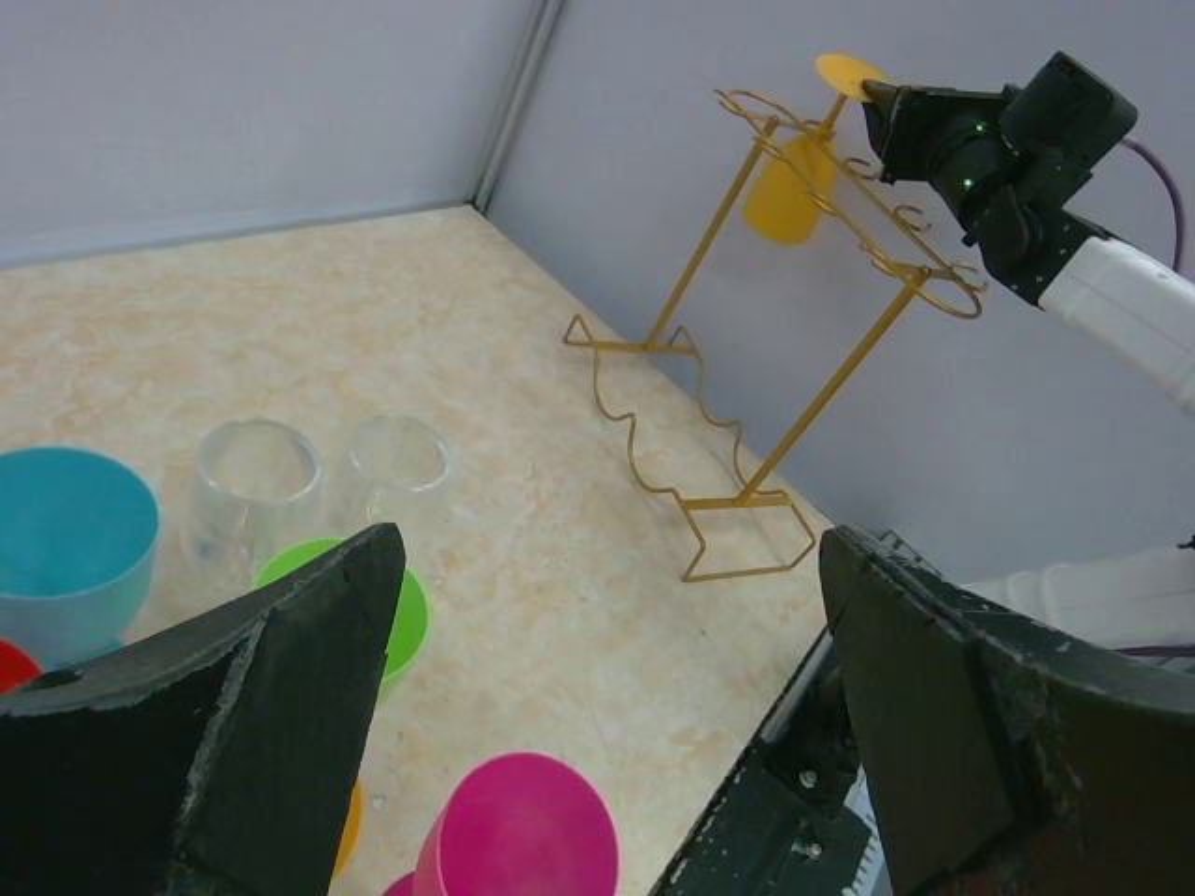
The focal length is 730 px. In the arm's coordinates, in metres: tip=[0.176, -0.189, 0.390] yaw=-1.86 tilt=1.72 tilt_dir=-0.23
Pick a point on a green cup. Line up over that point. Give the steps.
Green cup: pixel (413, 607)
Where the gripper would land: below the picture
Offset right in the picture ≈ -0.018 m
Offset up in the picture ≈ 0.127 m
Picture right, in the arm's axes = (cos(yaw), sin(yaw)) = (cos(-1.86), sin(-1.86)) = (-0.285, -0.958)
Picture up, in the arm's axes = (-sin(yaw), cos(yaw)) = (0.958, -0.285)
Move = offset right × picture right + offset up × picture up = -0.018 × (-0.285, -0.958) + 0.127 × (0.958, -0.285) = (0.127, -0.019) m
Target = tip + move = (0.176, -0.189) + (0.127, -0.019) = (0.303, -0.208) m
Distance to move = √(0.127² + (-0.019)²) = 0.128 m
Already lined up (within 0.02 m)? 0.128 ≥ 0.02, so no
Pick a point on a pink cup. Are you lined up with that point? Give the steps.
Pink cup: pixel (525, 829)
Where the gripper would land: below the picture
Offset right in the picture ≈ 0.065 m
Offset up in the picture ≈ 0.048 m
Picture right, in the arm's axes = (cos(yaw), sin(yaw)) = (cos(-1.86), sin(-1.86)) = (-0.285, -0.958)
Picture up, in the arm's axes = (-sin(yaw), cos(yaw)) = (0.958, -0.285)
Move = offset right × picture right + offset up × picture up = 0.065 × (-0.285, -0.958) + 0.048 × (0.958, -0.285) = (0.027, -0.076) m
Target = tip + move = (0.176, -0.189) + (0.027, -0.076) = (0.203, -0.265) m
Distance to move = √(0.027² + (-0.076)²) = 0.081 m
Lined up (within 0.02 m)? 0.081 ≥ 0.02, so no
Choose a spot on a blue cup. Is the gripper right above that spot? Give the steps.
Blue cup: pixel (81, 518)
Where the gripper would land: below the picture
Offset right in the picture ≈ -0.187 m
Offset up in the picture ≈ 0.149 m
Picture right, in the arm's axes = (cos(yaw), sin(yaw)) = (cos(-1.86), sin(-1.86)) = (-0.285, -0.958)
Picture up, in the arm's axes = (-sin(yaw), cos(yaw)) = (0.958, -0.285)
Move = offset right × picture right + offset up × picture up = -0.187 × (-0.285, -0.958) + 0.149 × (0.958, -0.285) = (0.196, 0.137) m
Target = tip + move = (0.176, -0.189) + (0.196, 0.137) = (0.372, -0.052) m
Distance to move = √(0.196² + 0.137²) = 0.239 m
Lined up (within 0.02 m)? 0.239 ≥ 0.02, so no
